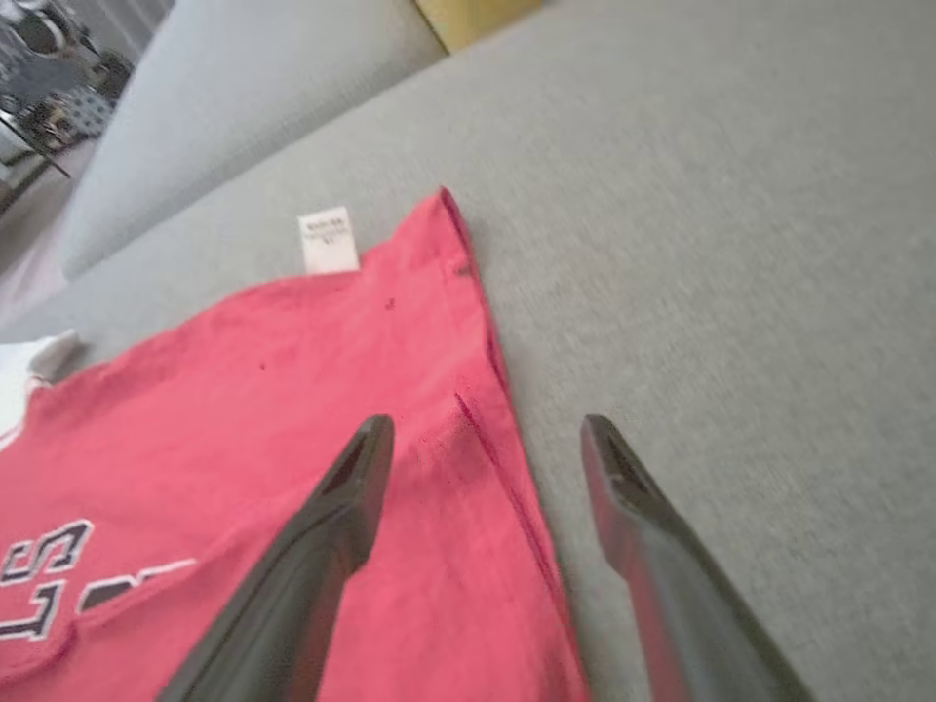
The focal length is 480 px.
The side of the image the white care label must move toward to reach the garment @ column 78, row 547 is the left.
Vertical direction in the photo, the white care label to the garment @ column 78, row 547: down.
